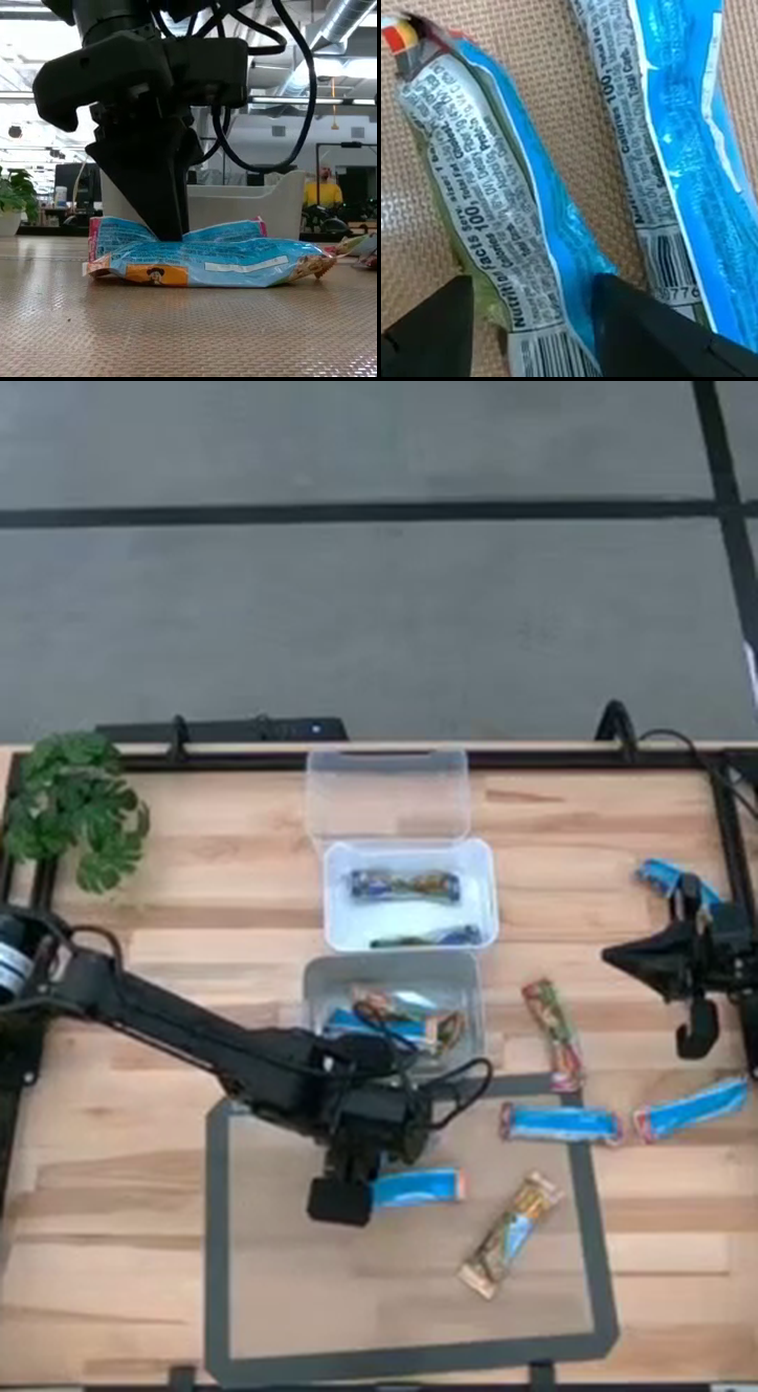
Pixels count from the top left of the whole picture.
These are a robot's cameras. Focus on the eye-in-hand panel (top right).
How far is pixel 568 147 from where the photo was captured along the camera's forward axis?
0.423 feet

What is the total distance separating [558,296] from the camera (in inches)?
4.15

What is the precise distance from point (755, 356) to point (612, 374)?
0.03 meters

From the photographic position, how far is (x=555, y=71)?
129 mm

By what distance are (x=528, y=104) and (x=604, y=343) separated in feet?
0.21

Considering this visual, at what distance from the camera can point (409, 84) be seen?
0.09 meters

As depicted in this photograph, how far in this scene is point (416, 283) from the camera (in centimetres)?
12.1

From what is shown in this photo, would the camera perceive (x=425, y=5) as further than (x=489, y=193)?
Yes

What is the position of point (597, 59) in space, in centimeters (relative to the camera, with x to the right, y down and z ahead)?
(0.6, -3.0, 11.6)

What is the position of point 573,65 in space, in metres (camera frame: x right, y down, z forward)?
(0.000, -0.033, 0.130)

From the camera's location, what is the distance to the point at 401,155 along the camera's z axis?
0.12 meters

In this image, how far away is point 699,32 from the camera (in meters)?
0.12

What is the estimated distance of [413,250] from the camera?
0.399 ft

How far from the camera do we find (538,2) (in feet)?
0.42

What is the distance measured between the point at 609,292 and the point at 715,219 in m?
0.03

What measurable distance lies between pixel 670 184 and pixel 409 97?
0.197ft

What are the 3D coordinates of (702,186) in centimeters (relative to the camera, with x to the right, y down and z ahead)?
(2.9, 0.0, 11.3)

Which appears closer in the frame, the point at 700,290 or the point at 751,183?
the point at 700,290

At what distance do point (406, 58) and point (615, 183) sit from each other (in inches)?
2.50

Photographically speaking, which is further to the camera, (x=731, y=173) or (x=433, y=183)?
(x=731, y=173)

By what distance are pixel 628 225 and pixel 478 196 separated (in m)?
0.05
